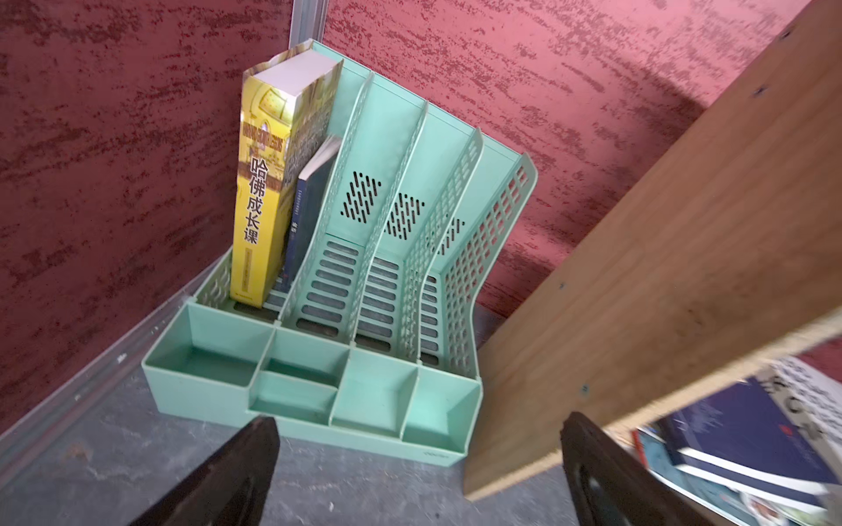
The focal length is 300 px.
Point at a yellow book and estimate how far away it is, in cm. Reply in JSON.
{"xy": [259, 204], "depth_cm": 29.4}
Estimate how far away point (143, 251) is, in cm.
32.9
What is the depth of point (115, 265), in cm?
30.5
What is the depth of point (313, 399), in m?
0.32
